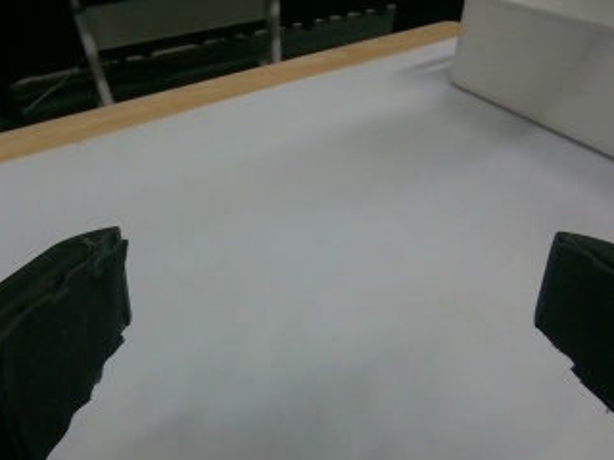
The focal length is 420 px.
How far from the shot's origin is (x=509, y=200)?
0.317 m

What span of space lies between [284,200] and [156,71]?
1.947m

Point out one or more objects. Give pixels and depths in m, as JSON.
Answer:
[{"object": "wooden edge strip", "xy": [137, 108], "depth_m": 0.457}, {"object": "long white box", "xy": [588, 79], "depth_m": 0.343}]

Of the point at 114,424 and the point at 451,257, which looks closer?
the point at 114,424

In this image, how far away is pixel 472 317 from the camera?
0.786ft

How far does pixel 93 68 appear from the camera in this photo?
4.970 feet

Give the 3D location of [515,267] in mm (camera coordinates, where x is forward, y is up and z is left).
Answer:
(268, -24, -132)

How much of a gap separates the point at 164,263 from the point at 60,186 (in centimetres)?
12.8

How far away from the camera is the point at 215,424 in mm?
192

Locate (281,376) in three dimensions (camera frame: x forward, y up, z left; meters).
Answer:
(0.211, -0.075, 0.013)

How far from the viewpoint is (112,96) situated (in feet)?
5.851

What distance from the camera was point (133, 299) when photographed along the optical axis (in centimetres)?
24.3

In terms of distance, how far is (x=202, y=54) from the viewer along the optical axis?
2.123 meters

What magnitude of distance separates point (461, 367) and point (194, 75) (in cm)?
200.1

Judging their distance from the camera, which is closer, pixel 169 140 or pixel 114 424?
pixel 114 424

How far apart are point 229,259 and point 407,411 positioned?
0.137m

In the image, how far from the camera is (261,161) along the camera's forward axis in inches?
13.69

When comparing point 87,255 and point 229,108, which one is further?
point 229,108
